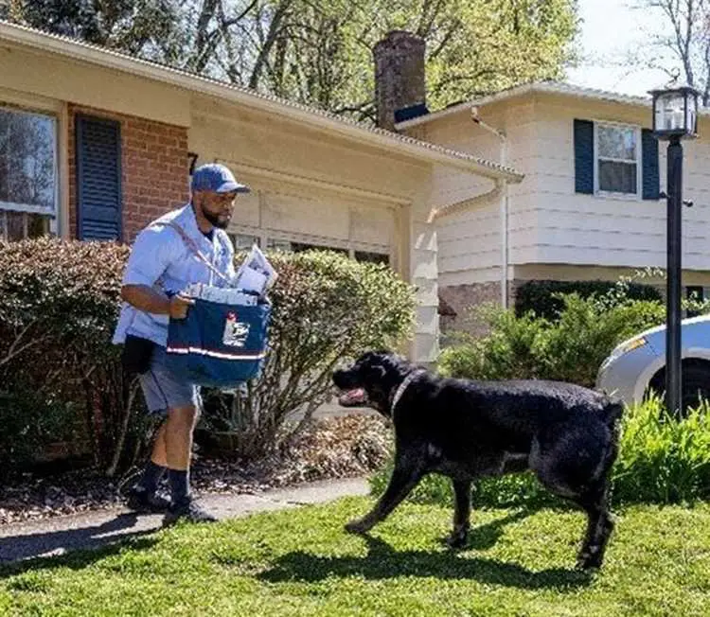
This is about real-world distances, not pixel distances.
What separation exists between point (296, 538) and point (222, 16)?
21817 mm

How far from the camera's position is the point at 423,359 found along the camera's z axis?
12.7 meters

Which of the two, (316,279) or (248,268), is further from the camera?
(316,279)

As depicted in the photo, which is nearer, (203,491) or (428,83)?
(203,491)

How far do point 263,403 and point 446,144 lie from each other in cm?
1081

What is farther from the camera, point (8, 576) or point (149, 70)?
point (149, 70)

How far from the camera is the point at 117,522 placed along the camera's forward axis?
5.92m

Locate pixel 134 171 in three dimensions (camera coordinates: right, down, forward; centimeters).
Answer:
(-185, -115, 910)

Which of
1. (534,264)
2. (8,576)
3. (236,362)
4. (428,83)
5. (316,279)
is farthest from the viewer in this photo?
(428,83)

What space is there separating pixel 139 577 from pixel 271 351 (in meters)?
3.57

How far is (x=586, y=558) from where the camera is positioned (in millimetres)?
4949

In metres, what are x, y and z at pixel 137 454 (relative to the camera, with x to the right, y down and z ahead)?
(-1.49, 1.00, 7.41)

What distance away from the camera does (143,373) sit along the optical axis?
562cm

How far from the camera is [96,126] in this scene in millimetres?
8781

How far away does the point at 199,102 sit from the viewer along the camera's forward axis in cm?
995

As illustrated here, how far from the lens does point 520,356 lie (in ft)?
37.1

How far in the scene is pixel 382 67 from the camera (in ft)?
63.1

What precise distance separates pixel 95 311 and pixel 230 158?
158 inches

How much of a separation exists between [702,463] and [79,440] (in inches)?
167

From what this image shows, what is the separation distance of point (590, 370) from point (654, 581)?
6.60 meters

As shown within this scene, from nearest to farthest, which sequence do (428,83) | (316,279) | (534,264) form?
(316,279), (534,264), (428,83)

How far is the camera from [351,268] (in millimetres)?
8297

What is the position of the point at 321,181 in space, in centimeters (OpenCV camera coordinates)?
(-36, -136, 1151)
